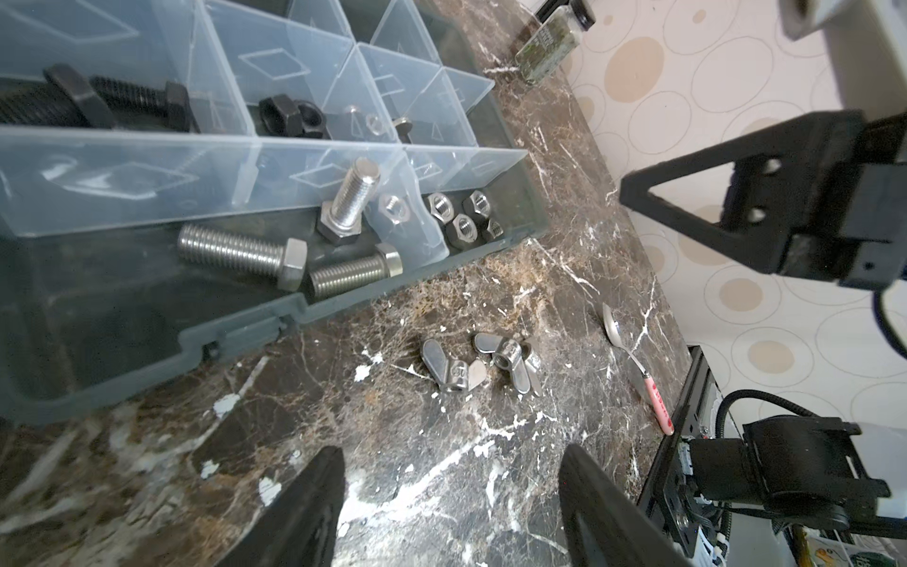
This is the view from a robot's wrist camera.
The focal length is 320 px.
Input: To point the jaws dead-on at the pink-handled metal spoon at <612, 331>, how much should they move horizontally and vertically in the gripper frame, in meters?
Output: 0.201 to the right, then 0.135 down
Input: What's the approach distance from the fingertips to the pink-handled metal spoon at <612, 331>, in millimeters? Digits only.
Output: 256
